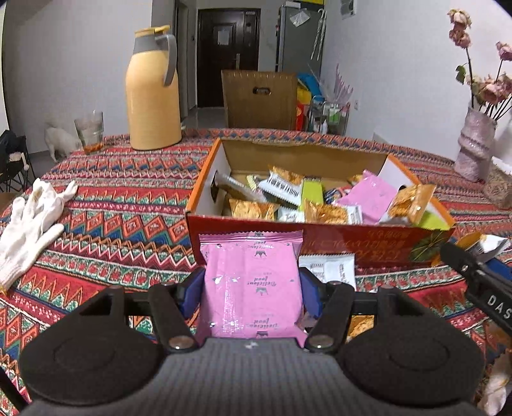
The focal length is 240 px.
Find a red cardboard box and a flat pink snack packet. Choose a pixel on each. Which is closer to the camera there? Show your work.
Red cardboard box: at (352, 243), depth ~ 23.4 cm
Flat pink snack packet: at (253, 285), depth ~ 12.9 cm
Comparison: 12.9 < 23.4
Answer: flat pink snack packet
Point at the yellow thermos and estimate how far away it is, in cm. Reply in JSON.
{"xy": [154, 93], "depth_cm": 47.0}
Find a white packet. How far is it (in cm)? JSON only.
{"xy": [333, 272], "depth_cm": 24.0}
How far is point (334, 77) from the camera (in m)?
2.170
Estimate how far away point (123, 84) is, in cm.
219.0
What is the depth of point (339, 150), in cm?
40.7
